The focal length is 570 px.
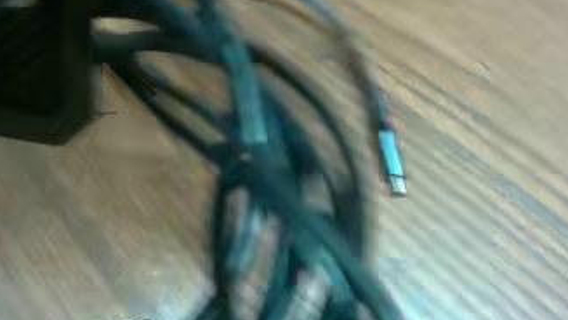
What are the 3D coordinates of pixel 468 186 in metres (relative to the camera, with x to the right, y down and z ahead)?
(0.083, 0.012, 0.257)

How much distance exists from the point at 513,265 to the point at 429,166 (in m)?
0.055

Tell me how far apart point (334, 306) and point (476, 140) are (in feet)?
0.345

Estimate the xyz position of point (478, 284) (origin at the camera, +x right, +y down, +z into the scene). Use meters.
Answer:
(0.081, 0.052, 0.240)

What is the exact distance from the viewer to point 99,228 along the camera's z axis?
233 mm

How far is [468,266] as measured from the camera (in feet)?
0.794

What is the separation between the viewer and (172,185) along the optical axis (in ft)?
0.799

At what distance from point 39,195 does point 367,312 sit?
14.6 centimetres

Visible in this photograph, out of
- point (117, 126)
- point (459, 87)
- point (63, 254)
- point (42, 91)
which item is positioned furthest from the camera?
point (459, 87)

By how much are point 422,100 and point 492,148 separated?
3.9 cm

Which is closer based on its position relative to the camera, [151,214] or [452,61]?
[151,214]

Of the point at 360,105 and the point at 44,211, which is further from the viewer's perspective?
the point at 360,105

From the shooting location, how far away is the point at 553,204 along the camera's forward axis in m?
0.258

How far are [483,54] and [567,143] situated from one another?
0.193 feet

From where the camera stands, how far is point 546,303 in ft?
0.784

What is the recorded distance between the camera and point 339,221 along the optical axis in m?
0.244

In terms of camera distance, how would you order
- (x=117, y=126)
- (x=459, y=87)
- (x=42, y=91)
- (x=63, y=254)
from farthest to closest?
(x=459, y=87)
(x=117, y=126)
(x=63, y=254)
(x=42, y=91)

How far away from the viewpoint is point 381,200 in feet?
0.821

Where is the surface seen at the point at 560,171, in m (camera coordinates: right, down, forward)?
(0.128, 0.005, 0.265)

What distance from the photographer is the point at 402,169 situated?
25.8 centimetres

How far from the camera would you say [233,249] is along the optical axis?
0.770ft

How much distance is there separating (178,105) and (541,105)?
0.578 ft
